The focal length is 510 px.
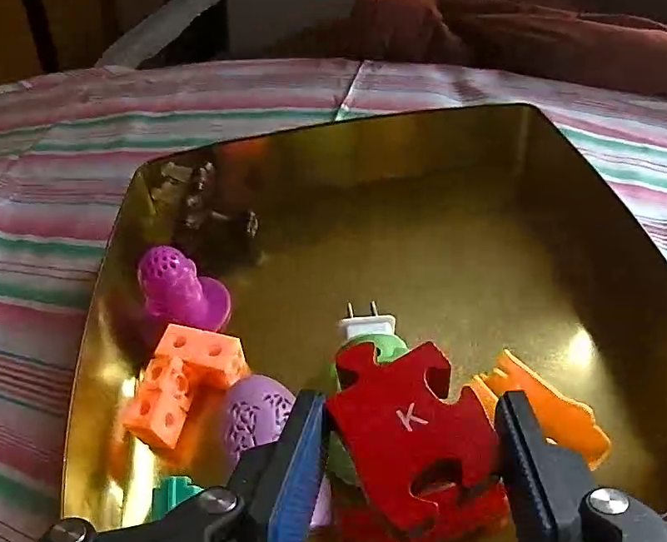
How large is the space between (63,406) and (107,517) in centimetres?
8.8

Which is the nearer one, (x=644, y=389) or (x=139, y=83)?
(x=644, y=389)

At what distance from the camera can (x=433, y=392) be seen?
0.401ft

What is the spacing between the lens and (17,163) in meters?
0.463

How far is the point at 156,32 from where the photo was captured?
766 mm

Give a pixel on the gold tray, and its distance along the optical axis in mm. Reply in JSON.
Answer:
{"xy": [631, 268], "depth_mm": 237}

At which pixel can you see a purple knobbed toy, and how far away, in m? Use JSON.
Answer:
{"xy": [181, 281], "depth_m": 0.259}

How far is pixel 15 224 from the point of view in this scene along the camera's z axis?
0.395 meters

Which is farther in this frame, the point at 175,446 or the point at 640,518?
the point at 175,446

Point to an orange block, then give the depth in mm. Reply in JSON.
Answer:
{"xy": [185, 385], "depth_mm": 235}

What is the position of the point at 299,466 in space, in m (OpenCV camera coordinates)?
(-0.007, 0.038, 0.094)

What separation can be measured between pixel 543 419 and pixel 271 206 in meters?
0.233

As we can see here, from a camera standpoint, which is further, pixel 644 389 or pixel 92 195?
pixel 92 195

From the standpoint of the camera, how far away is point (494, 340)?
0.853 ft

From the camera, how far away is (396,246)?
0.316 m

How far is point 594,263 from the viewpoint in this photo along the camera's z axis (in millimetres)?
275

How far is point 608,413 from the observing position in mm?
218

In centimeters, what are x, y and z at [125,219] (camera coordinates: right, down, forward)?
(-12.5, -3.0, 28.9)

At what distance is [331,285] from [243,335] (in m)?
0.059

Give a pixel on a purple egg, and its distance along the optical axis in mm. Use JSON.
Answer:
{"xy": [255, 419], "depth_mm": 203}

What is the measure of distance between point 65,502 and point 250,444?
81 millimetres
